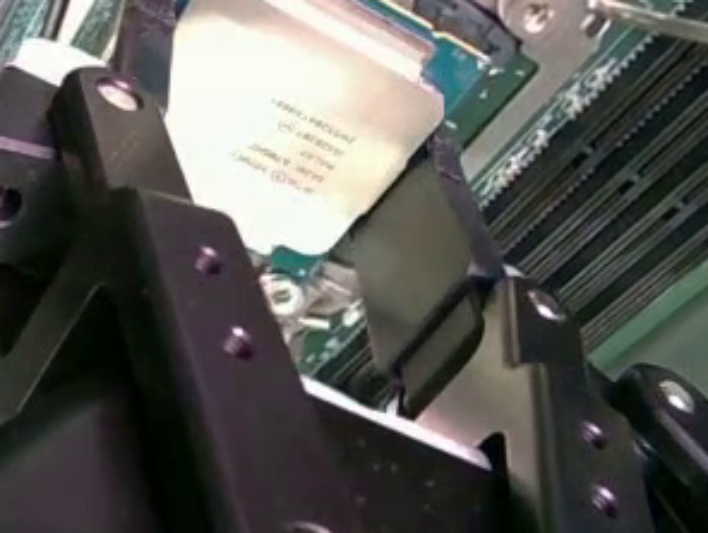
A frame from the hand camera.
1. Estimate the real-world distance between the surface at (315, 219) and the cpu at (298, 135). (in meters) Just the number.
0.017
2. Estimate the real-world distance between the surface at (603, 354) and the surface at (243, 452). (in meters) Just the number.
0.139
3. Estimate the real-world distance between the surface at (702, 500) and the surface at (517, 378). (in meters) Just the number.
0.025
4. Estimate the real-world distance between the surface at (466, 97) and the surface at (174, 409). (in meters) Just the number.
0.098
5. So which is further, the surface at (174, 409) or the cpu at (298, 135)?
cpu at (298, 135)
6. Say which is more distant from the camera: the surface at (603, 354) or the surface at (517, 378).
surface at (603, 354)
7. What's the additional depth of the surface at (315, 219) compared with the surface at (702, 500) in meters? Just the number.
0.044
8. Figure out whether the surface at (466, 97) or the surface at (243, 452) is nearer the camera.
surface at (243, 452)
